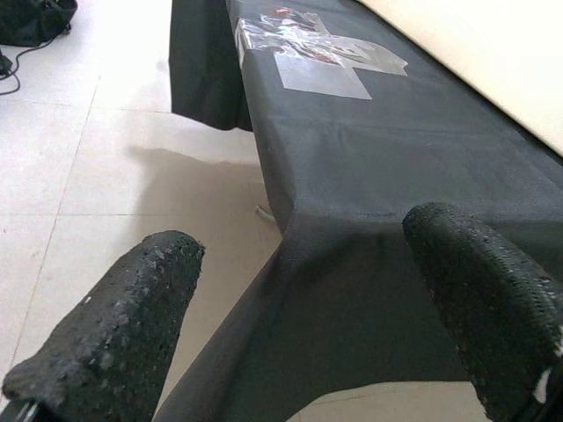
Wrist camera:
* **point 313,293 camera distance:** 15.4 centimetres
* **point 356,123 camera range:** 20.7 centimetres
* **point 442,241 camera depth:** 8.6 centimetres
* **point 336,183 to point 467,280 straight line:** 9.2 centimetres
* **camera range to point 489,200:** 17.7 centimetres
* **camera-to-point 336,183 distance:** 16.2 centimetres
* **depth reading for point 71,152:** 107.0 centimetres
